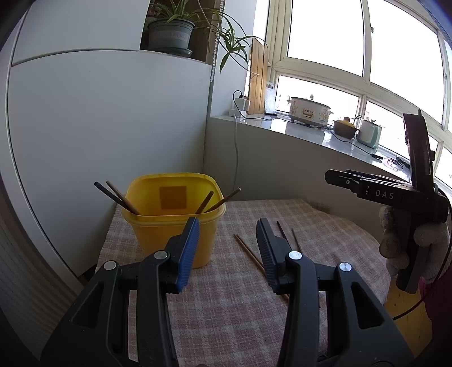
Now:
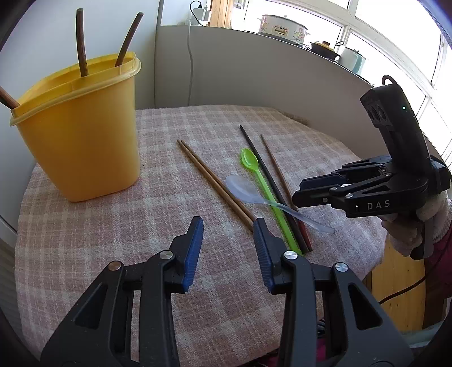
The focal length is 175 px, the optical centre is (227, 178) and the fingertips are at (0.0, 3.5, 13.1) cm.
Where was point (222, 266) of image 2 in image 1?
[263, 315]
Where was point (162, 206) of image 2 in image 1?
[227, 280]
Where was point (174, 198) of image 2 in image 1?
[235, 276]
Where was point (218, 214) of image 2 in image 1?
[262, 286]
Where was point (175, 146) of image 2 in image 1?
[233, 239]
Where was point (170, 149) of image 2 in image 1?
[229, 240]
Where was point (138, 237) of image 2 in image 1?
[212, 298]
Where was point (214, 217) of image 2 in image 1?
[260, 288]
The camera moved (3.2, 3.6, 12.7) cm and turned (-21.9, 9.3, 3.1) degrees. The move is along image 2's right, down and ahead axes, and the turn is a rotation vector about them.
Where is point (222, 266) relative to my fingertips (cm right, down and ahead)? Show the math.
In image 1: (263, 315)
Lens distortion: too large to triangulate
Depth ≈ 15.2 cm
Right of the camera ≈ -0.4 cm
Down from the camera ≈ 8.4 cm
Offset = (right, down, depth) − fingertips = (-0.4, 8.4, 15.2) − (0.0, 3.5, 13.1) = (-0.4, 4.9, 2.1) cm
Would closing now pinch that exact spot? no
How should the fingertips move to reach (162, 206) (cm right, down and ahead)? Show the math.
In image 1: (227, 280)
Lens distortion: too large to triangulate
Depth ≈ 18.2 cm
Right of the camera ≈ -7.2 cm
Down from the camera ≈ 3.2 cm
Offset = (right, down, depth) − fingertips = (-7.2, 3.2, 18.2) − (0.0, 3.5, 13.1) = (-7.2, -0.3, 5.1) cm
Would closing now pinch that exact spot? no
